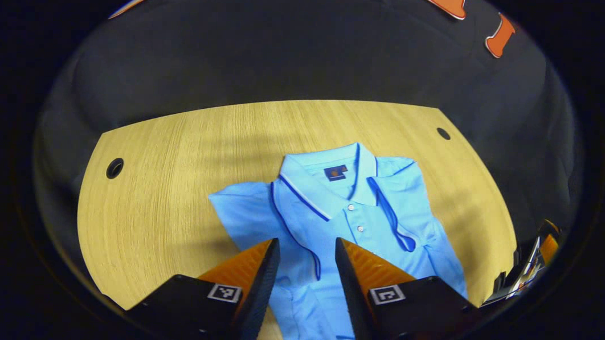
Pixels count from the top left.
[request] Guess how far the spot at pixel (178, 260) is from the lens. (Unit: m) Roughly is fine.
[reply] It's roughly 0.18 meters from the lens.
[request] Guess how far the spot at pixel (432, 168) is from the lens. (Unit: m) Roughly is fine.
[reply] It's roughly 0.33 meters from the lens.
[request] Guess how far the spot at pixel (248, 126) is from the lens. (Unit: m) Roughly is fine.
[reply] It's roughly 0.34 meters from the lens.
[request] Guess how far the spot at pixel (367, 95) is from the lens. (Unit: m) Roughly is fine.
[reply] It's roughly 0.41 meters from the lens.
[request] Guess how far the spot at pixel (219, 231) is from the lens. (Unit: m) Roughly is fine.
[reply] It's roughly 0.22 meters from the lens.
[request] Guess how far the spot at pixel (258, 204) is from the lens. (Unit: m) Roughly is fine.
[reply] It's roughly 0.24 meters from the lens.
